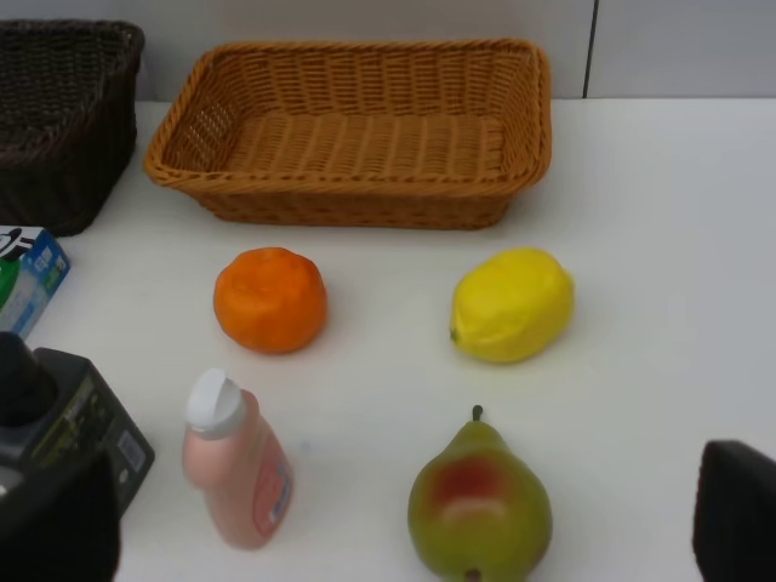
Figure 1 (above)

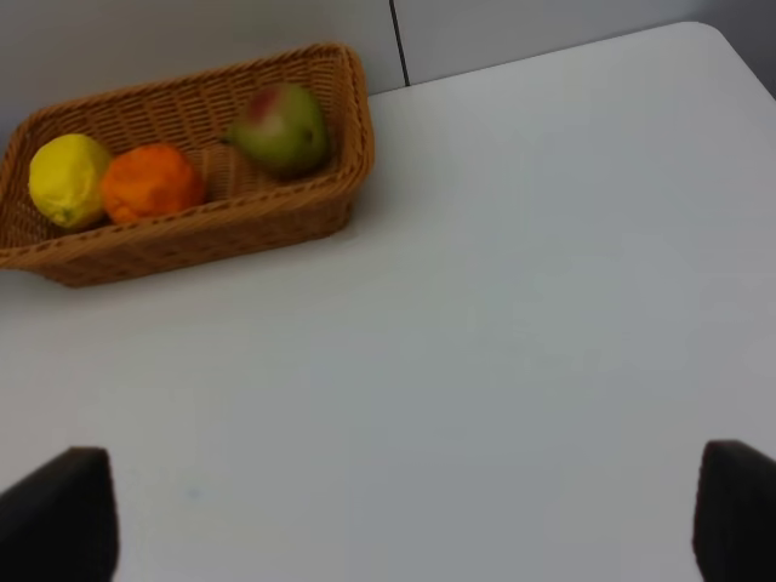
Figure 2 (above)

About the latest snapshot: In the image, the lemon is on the left.
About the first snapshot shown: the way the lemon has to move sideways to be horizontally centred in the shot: left.
